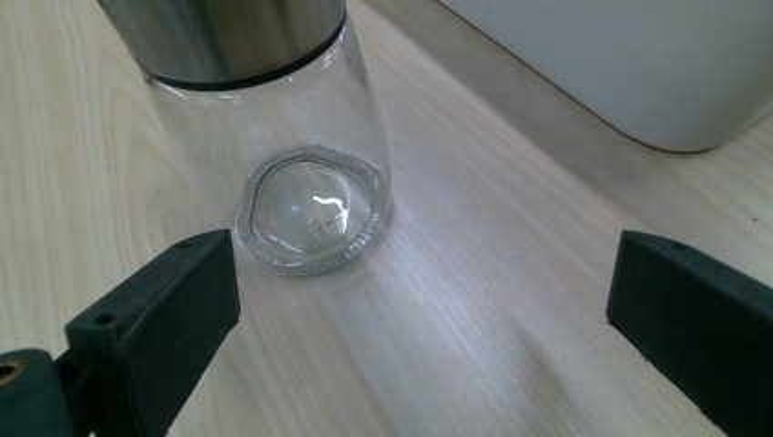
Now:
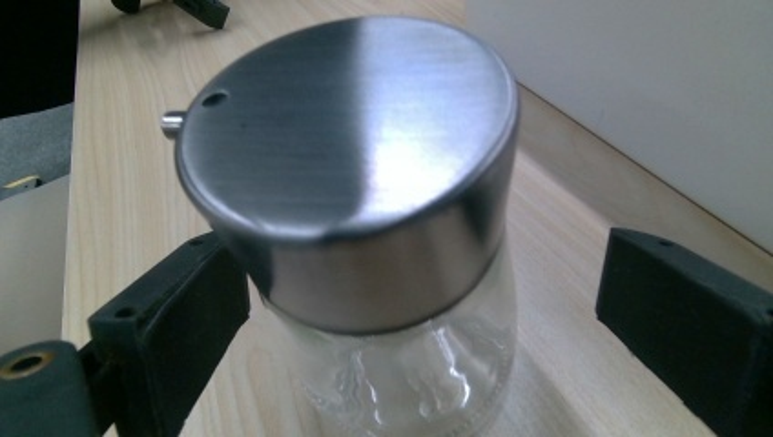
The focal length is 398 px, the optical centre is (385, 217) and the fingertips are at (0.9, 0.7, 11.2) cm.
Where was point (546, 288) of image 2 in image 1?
[429, 152]
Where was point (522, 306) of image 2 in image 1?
[405, 166]
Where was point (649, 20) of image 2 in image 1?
out of view
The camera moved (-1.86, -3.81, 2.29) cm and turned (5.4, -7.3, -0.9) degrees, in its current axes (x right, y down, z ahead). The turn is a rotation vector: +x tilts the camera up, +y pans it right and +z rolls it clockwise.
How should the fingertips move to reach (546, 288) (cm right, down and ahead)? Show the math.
In image 1: (429, 152)
Lens distortion: small
Without the rotation = (429, 152) rotated by (-5.4, 7.3, 0.9) degrees = (481, 190)
Shift in y = 190 - 288 = -98 px
Pixels from centre = 190 - 217 = -27 px
Depth = (focal length × move down - pixels from centre × move ahead) / shift = (398 × (-3.81) - (-27) × 2.29) / (-98) = (-1516.38 - (-61.83)) / (-98) = -1454.55 / (-98) = 14.8 cm
Right of the camera = (x - centre x) × depth / focal length = (546 - 385) × 14.8 / 398 = 6.0 cm
Down from the camera = (y - centre y) × depth / focal length = (288 - 217) × 14.8 / 398 = 2.6 cm
Offset = (right, down, depth) - fingertips = (6.0, 2.6, 14.8) - (0.9, 0.7, 11.2) = (5.1, 1.9, 3.6) cm
Between the fingers? no
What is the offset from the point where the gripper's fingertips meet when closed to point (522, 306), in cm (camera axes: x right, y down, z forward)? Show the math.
In image 1: (405, 166)
Lens distortion: small
Without the rotation = (405, 166) rotated by (-5.4, 7.3, 0.9) degrees = (457, 204)
Shift in y = 204 - 306 = -102 px
Pixels from centre = 204 - 217 = -13 px
Depth = (focal length × move down - pixels from centre × move ahead) / shift = (398 × (-3.81) - (-13) × 2.29) / (-102) = (-1516.38 - (-29.77)) / (-102) = -1486.61 / (-102) = 14.6 cm
Right of the camera = (x - centre x) × depth / focal length = (522 - 385) × 14.6 / 398 = 5.0 cm
Down from the camera = (y - centre y) × depth / focal length = (306 - 217) × 14.6 / 398 = 3.3 cm
Offset = (right, down, depth) - fingertips = (5.0, 3.3, 14.6) - (0.9, 0.7, 11.2) = (4.1, 2.6, 3.4) cm
Between the fingers? no
